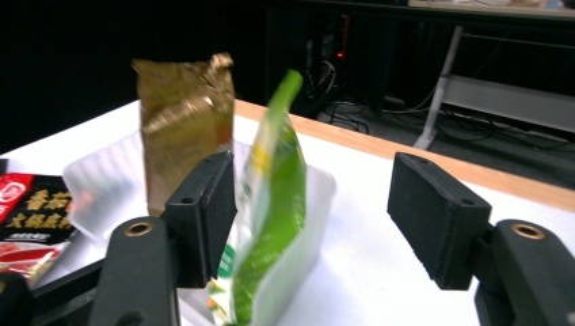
the surface at (311, 50) z-depth ... 173.6 cm
the gold-brown bag at pixel (183, 122) range from camera ... 19.1 cm
the surface at (410, 205) z distance from camera ... 9.0 cm
the surface at (305, 264) z distance from camera ... 25.8 cm
